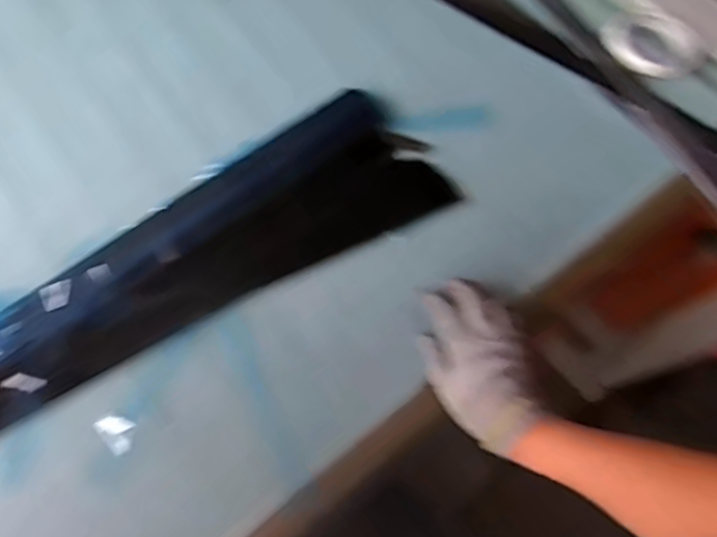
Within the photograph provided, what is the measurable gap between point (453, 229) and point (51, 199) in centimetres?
43.5

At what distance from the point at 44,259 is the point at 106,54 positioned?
0.280m

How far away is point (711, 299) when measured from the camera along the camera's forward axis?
3.727ft

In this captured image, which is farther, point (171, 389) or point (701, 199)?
point (701, 199)

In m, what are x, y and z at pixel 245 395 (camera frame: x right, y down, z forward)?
(-0.113, 0.124, 0.622)

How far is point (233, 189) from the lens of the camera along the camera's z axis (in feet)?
2.111

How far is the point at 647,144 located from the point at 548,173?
0.125 metres

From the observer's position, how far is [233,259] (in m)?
0.640

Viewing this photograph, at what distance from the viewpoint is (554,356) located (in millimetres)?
1453

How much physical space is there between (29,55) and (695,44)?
32.50 inches

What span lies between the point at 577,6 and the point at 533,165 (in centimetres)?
27.1

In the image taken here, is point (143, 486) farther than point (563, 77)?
No

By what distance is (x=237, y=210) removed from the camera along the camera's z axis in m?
0.641

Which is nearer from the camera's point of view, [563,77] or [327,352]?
[327,352]

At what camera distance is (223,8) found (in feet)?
2.562

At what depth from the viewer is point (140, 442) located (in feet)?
1.873

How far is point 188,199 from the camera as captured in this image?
2.094ft

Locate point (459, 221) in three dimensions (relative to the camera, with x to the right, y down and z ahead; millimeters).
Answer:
(101, -52, 716)

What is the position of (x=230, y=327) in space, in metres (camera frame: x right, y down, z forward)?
(-0.130, 0.059, 0.633)

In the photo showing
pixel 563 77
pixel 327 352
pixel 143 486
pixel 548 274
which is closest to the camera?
pixel 143 486

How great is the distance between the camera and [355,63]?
0.786 metres

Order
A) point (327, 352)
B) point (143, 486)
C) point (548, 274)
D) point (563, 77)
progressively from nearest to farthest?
point (143, 486)
point (327, 352)
point (548, 274)
point (563, 77)

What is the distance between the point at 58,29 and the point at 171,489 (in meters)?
0.558
